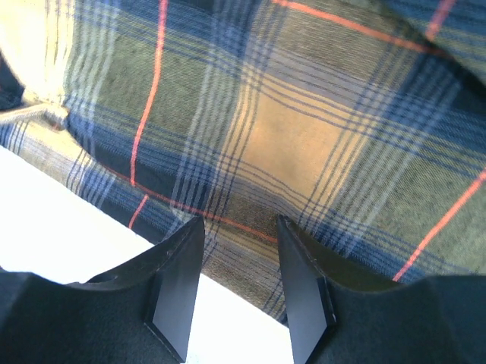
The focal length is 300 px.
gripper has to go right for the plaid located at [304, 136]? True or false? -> True.
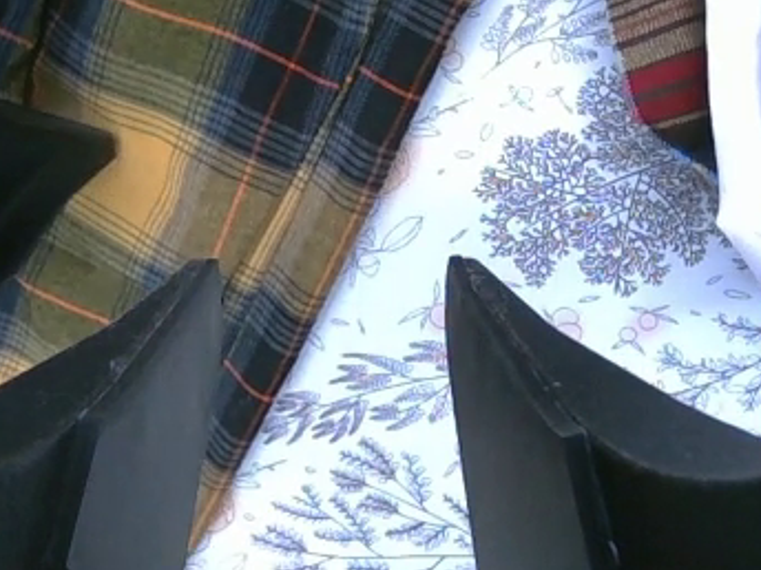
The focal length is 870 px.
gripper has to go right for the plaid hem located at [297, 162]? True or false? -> False.
